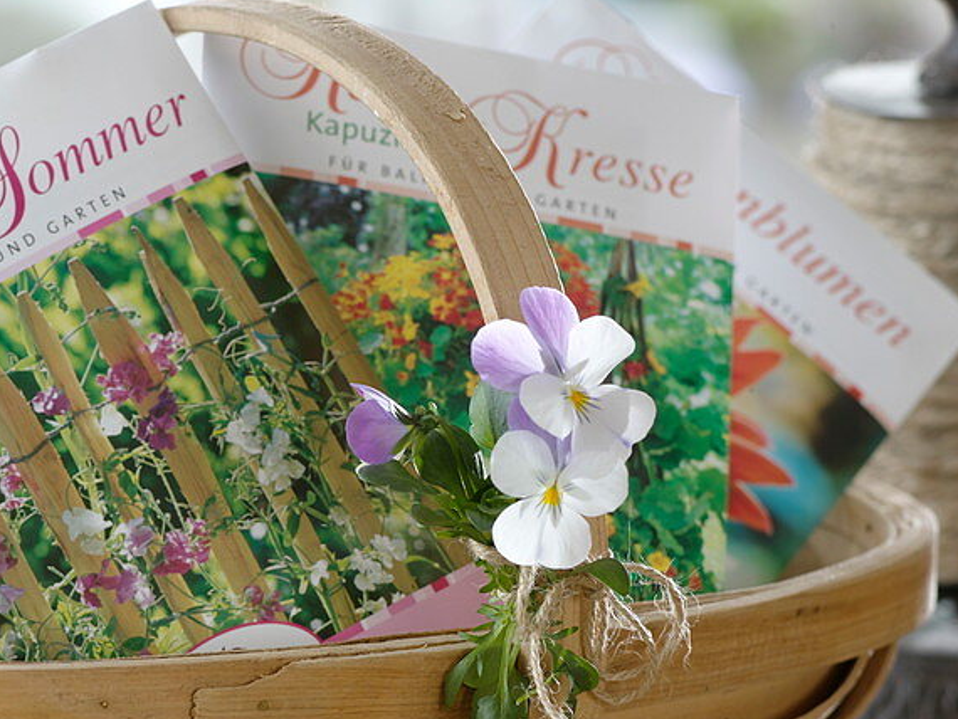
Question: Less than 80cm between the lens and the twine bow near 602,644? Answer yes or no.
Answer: Yes.

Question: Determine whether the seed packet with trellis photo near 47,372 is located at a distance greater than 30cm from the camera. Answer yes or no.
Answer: Yes.

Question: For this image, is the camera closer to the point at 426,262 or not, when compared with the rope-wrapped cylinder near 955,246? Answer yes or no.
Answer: Yes.

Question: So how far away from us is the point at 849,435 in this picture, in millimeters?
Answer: 765mm.

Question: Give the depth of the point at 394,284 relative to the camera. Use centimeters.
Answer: 70.5cm.

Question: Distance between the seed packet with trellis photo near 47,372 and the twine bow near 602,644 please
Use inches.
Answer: 5.4in.

